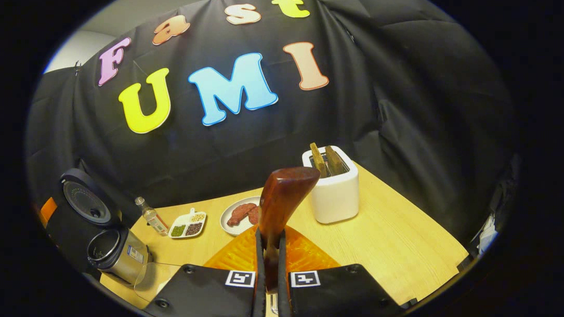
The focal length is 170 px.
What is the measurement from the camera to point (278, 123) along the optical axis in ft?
2.615

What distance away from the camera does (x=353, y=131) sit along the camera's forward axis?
34.25 inches

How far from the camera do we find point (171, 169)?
719 millimetres

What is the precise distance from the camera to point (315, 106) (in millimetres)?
817

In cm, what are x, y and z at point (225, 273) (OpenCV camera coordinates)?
(-2.7, 6.7, 6.3)

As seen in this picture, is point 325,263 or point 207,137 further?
point 207,137

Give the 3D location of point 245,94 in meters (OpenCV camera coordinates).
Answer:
(-0.167, -0.341, 0.723)

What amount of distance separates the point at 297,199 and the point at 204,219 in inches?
23.21

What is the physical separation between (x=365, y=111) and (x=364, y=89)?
0.462 ft

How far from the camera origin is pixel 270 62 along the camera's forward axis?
0.716 meters

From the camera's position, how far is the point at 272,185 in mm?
94

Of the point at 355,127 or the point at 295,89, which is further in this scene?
the point at 355,127

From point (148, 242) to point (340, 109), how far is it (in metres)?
1.185

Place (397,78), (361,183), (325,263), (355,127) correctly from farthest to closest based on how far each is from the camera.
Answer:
(355,127)
(397,78)
(361,183)
(325,263)

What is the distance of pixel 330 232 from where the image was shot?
388 millimetres

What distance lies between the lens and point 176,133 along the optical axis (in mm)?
688

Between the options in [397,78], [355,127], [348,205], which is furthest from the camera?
[355,127]

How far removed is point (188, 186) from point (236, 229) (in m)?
0.446

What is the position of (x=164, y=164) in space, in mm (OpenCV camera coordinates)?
(-594, 38, 704)

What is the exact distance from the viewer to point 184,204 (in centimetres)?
71.0

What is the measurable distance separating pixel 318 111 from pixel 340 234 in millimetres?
672

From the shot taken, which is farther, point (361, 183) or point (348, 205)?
point (361, 183)

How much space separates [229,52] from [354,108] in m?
0.741
